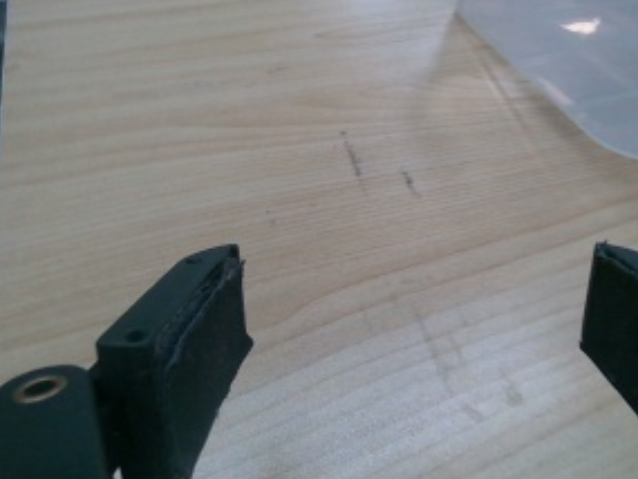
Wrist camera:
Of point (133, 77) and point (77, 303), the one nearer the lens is point (77, 303).
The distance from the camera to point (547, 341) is 175 millimetres.
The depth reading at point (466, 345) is 176 millimetres.
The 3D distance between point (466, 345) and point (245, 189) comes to 118 millimetres.
